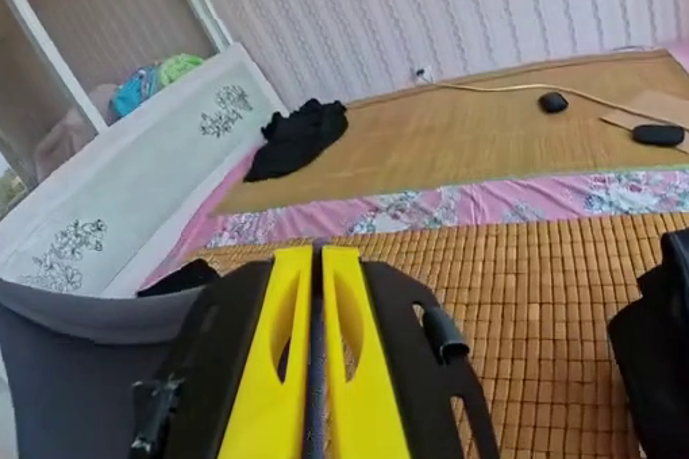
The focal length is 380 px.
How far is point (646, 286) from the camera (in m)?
0.370
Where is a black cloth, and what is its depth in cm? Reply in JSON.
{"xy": [299, 138], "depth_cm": 159.6}
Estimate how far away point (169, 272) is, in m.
1.322
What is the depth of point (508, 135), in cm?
101.1
